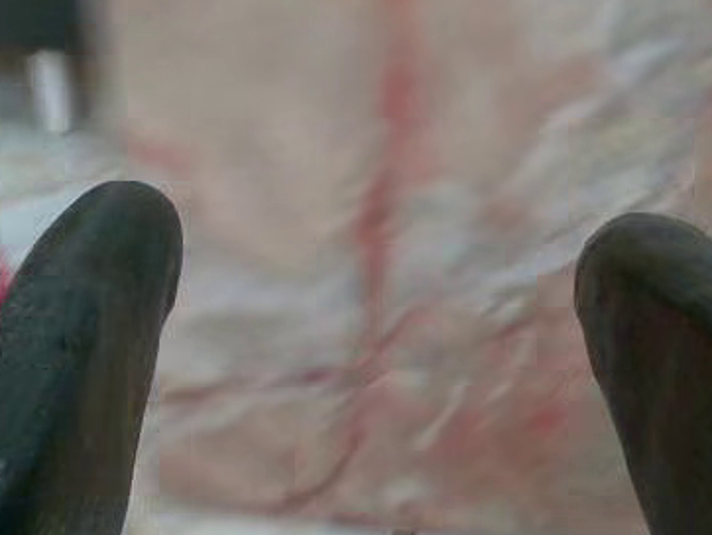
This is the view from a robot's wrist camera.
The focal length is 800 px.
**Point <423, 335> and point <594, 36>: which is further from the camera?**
point <423, 335>

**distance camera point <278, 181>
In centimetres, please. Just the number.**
41.9

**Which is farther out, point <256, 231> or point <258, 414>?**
point <258, 414>

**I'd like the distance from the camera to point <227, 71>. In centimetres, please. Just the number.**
37.6

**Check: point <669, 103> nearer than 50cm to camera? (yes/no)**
Yes.

